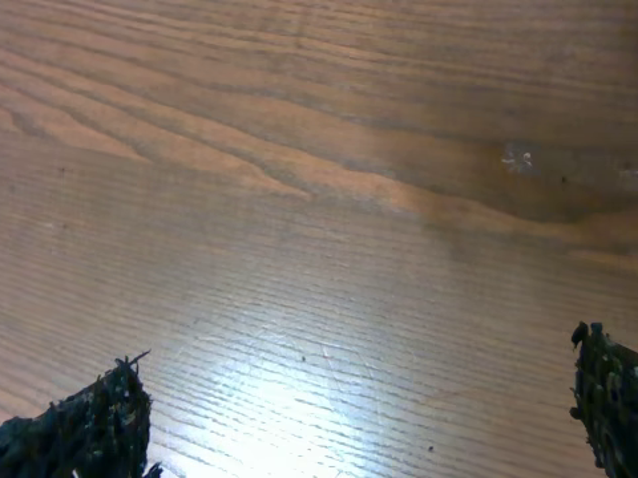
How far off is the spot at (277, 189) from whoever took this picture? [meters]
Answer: 0.247 metres
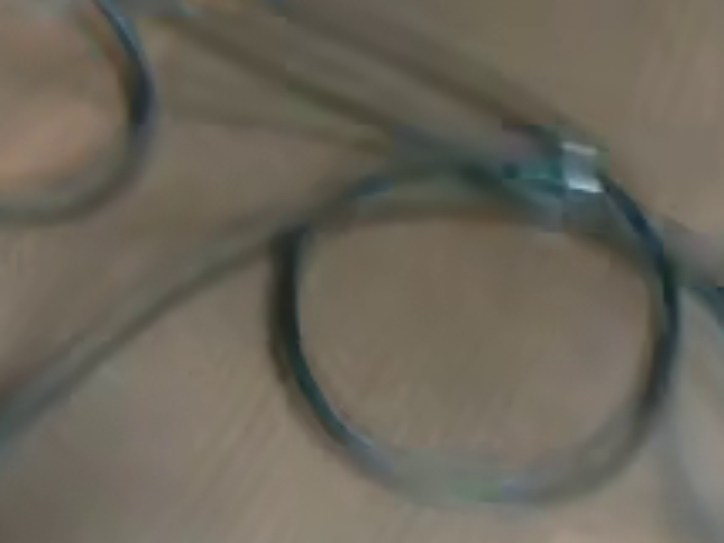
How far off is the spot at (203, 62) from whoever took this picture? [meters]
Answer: 0.341 metres
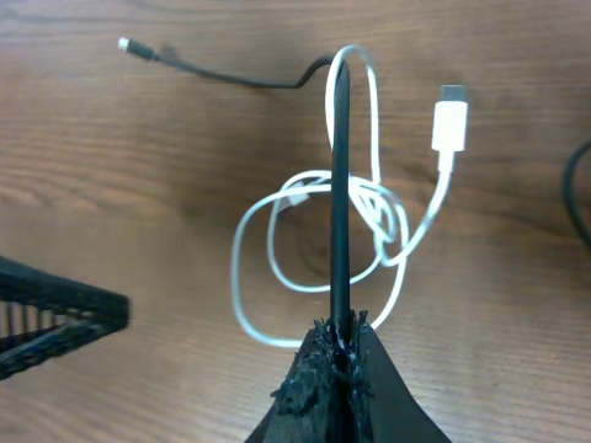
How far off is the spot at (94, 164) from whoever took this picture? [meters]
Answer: 0.387 metres
